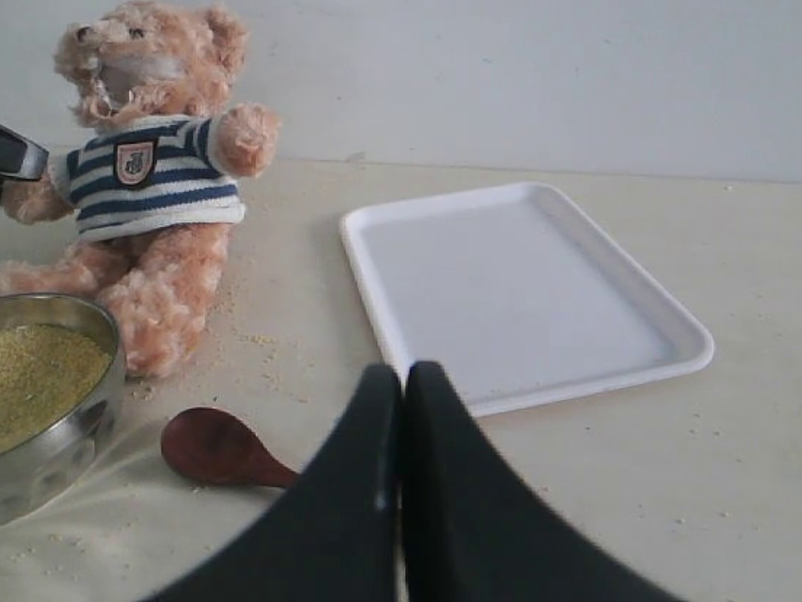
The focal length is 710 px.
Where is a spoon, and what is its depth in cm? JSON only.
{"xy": [211, 448], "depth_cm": 37.5}
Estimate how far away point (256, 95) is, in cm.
71.0
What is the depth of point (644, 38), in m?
0.60
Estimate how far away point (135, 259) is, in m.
0.46
